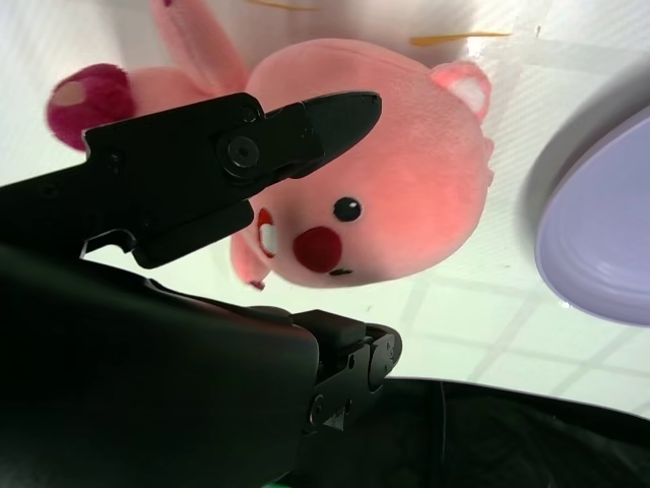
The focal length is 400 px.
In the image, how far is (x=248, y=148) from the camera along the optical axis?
0.081 metres

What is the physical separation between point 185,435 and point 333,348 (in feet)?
0.159

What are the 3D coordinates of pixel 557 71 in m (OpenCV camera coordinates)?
(0.113, -0.086, 0.195)

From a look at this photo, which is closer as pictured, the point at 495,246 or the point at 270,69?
the point at 270,69

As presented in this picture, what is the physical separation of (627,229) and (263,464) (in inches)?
10.80

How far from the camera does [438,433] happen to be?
737mm

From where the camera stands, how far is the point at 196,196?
0.250 feet

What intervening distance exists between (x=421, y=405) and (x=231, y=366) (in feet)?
2.813

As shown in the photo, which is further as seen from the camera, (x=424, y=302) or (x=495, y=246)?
(x=424, y=302)

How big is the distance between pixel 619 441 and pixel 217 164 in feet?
3.012

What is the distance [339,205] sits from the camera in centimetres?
14.7

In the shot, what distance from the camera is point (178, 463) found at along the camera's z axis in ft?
0.209

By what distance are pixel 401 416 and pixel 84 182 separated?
86.4 cm

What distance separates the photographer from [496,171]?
0.803ft

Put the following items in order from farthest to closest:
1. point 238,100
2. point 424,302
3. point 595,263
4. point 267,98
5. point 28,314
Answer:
1. point 424,302
2. point 595,263
3. point 267,98
4. point 238,100
5. point 28,314

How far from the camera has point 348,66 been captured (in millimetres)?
140

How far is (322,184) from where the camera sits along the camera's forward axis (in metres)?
0.145

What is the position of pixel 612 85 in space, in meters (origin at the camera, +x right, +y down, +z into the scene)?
(0.141, -0.080, 0.196)

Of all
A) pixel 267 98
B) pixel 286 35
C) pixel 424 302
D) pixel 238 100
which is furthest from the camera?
pixel 424 302

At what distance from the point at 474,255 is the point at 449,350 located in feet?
0.495

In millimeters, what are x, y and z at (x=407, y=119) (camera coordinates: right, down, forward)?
(29, -46, 144)

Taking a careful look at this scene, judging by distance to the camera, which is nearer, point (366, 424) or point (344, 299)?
point (344, 299)

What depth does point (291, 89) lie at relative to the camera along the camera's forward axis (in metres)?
0.139
